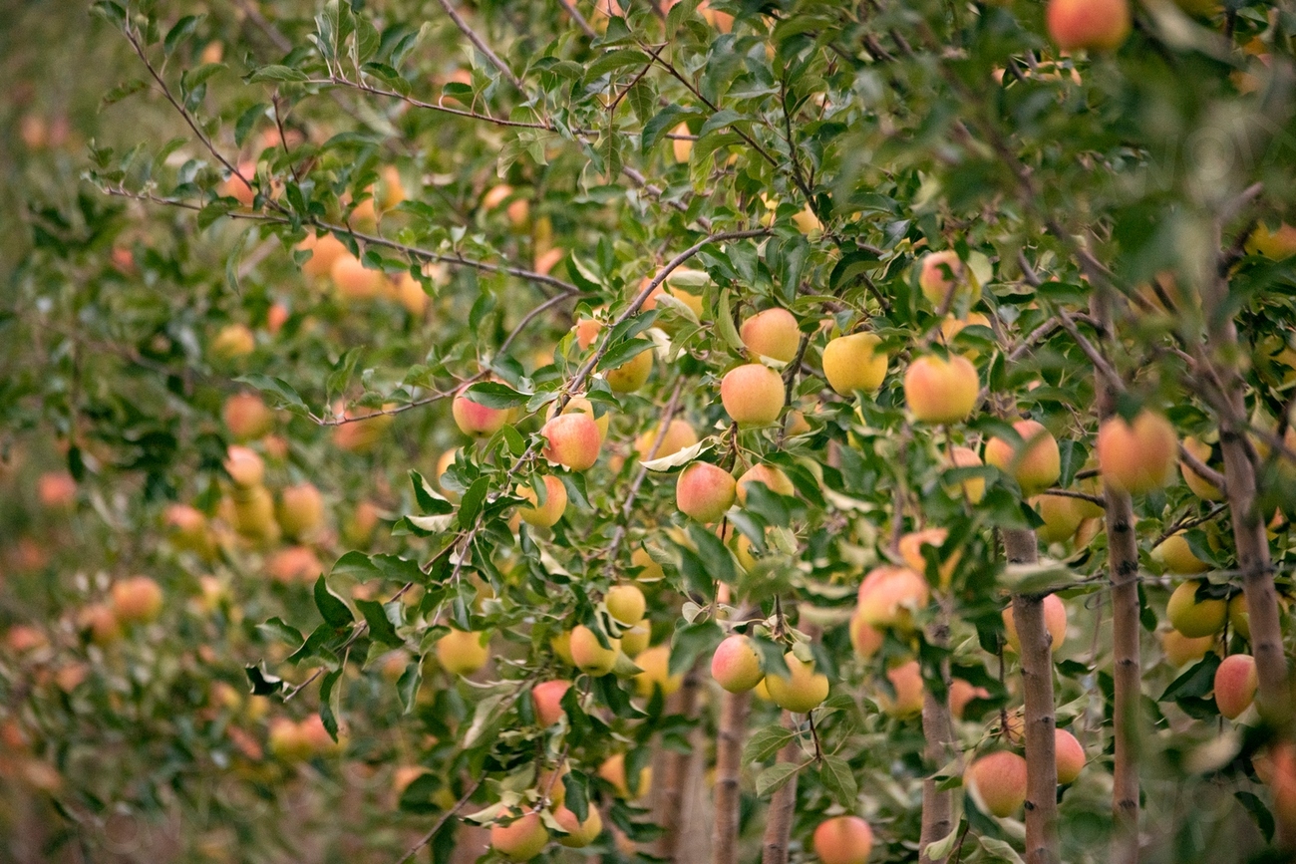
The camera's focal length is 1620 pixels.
**Question:** Ignore everything else; how wide is the apple at <1136, 452>? Use cm. Leave out the unit.
**Answer:** 7

